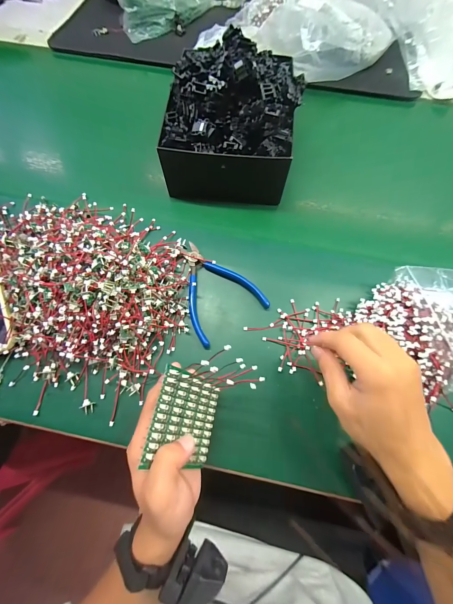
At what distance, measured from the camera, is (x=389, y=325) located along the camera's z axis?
11.48 inches

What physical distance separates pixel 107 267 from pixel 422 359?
0.374 meters

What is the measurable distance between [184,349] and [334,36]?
2.013ft

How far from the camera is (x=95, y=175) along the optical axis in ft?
3.601

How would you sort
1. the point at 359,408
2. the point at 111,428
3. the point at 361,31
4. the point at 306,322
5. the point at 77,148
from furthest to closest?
the point at 77,148 > the point at 361,31 > the point at 306,322 > the point at 111,428 > the point at 359,408

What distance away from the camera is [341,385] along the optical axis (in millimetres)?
230

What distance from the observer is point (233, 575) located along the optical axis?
347 mm

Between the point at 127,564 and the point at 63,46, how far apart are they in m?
0.937

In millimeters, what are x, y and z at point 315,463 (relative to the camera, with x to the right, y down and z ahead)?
(106, 192, 304)

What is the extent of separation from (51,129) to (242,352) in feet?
3.637

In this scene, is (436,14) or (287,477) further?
(436,14)

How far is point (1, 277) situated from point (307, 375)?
1.358 feet

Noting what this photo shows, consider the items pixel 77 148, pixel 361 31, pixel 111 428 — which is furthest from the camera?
pixel 77 148

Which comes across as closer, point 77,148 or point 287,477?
point 287,477

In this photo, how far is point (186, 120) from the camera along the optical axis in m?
0.350

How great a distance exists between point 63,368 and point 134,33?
0.747 meters

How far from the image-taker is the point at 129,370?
30.9cm

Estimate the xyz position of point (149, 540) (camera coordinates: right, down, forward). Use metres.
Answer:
(-0.068, 0.210, 0.225)

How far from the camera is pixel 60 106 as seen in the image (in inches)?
33.92

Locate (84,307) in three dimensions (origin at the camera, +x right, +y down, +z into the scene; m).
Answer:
(-0.164, 0.007, 0.295)

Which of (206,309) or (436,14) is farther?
(436,14)

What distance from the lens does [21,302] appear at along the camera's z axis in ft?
1.046

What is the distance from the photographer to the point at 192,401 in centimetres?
25.4
